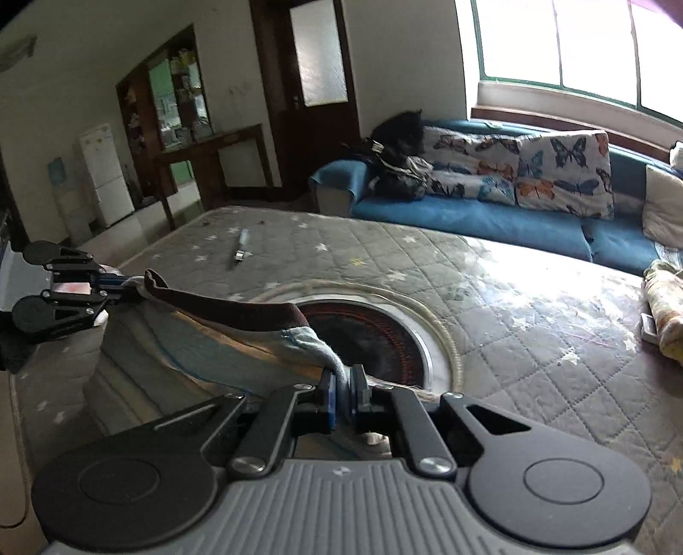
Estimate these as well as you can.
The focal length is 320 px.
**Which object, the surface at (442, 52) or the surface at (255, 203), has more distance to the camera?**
the surface at (255, 203)

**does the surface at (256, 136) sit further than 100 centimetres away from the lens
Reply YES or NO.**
YES

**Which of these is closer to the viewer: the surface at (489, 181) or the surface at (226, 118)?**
the surface at (489, 181)

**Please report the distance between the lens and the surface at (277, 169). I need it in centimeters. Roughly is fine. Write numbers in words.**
two hundred sixty-nine centimetres

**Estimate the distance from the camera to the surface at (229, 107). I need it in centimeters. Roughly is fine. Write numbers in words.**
two hundred fifty-two centimetres

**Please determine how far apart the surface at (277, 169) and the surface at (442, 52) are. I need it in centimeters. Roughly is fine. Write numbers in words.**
one hundred seventy-six centimetres

